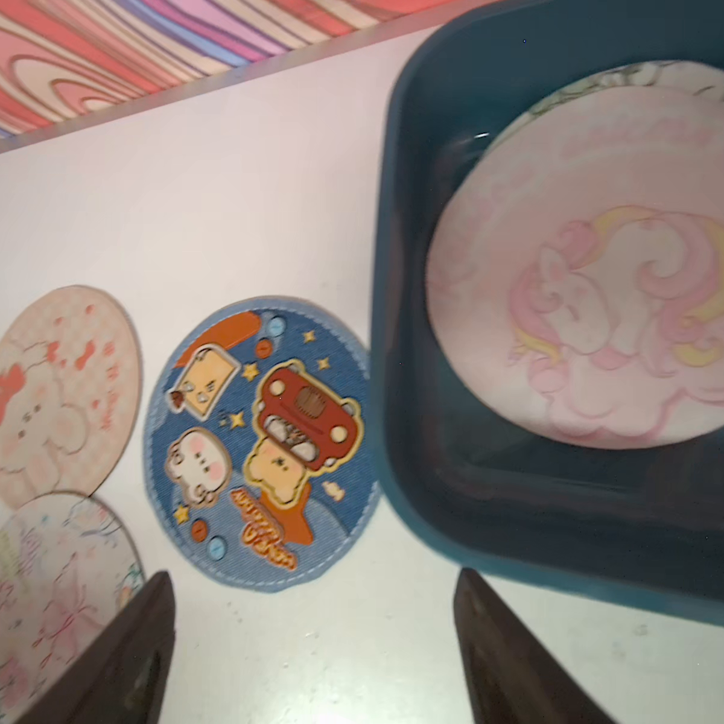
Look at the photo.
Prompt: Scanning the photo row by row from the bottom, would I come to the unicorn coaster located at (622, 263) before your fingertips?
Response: No.

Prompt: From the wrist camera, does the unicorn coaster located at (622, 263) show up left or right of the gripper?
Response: Right.

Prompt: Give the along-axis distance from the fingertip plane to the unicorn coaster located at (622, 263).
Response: 15.5 centimetres.

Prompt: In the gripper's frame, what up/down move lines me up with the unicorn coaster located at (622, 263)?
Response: Up 3.4 centimetres.

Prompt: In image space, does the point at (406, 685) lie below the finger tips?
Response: Yes.

